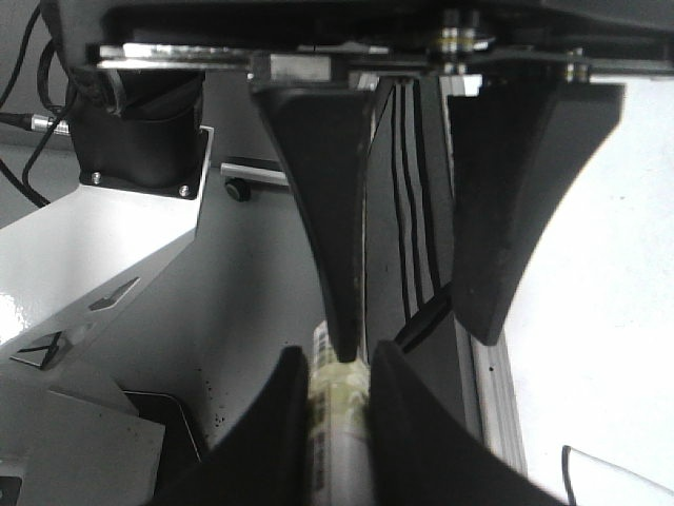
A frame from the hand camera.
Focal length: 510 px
(1) What is the depth value of point 332,393?
A) 5.7 cm B) 9.7 cm C) 16.6 cm
Solution: B
(2) Can you tell me which is farther away, point 57,339 or point 444,64?
A) point 57,339 B) point 444,64
Solution: A
(3) point 291,64 further than 19 cm from cam
A) No B) Yes
Solution: A
(4) What's the range from the camera to point 200,59?
A) 17.0 cm B) 7.2 cm C) 11.1 cm
Solution: C
(5) In terms of distance to the camera, which is greater: point 407,468 or point 535,26?
A) point 535,26 B) point 407,468
Solution: A
(6) How far is point 535,26 away from point 407,468?
A) 5.8 cm B) 16.7 cm C) 9.9 cm D) 3.4 cm
Solution: C
